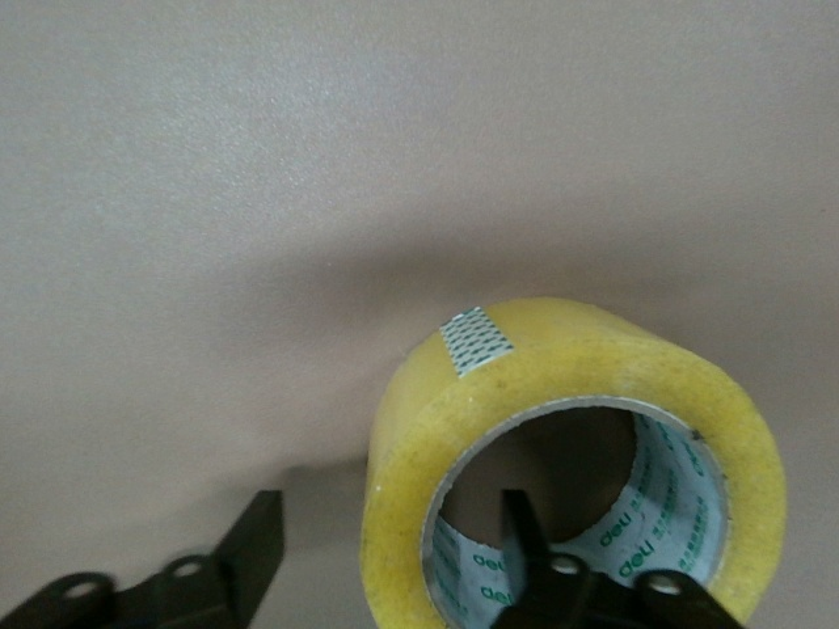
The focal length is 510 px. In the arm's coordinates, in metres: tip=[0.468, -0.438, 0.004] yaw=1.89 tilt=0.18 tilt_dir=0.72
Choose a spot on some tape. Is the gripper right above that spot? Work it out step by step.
Tape: at (511, 367)
Going straight down, the gripper lands at: (391, 512)
Error right in the picture ≈ 0.028 m
Error up in the picture ≈ 0.062 m
Picture right, in the arm's axes = (cos(yaw), sin(yaw)) = (cos(1.89), sin(1.89)) = (-0.314, 0.949)
Picture up, in the arm's axes = (-sin(yaw), cos(yaw)) = (-0.949, -0.314)
Move = error right * picture right + error up * picture up = 0.028 * (-0.314, 0.949) + 0.062 * (-0.949, -0.314) = (-0.068, 0.007) m
Goal = tip + move = (0.468, -0.438) + (-0.068, 0.007) = (0.400, -0.431) m
Length of the move = sqrt((-0.068)^2 + 0.007^2) = 0.068 m
Lined up (within 0.02 m)? 0.068 >= 0.02, so no
